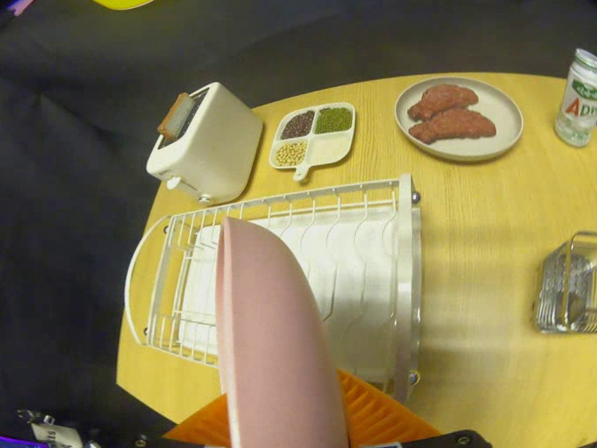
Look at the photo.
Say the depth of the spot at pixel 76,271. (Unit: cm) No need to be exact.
72 cm
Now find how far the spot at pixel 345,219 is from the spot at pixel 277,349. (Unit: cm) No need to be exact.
32 cm
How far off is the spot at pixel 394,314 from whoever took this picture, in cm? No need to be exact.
30 cm
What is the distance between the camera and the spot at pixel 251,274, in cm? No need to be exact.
10 cm
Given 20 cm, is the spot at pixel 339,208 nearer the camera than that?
no
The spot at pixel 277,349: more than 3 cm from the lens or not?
yes
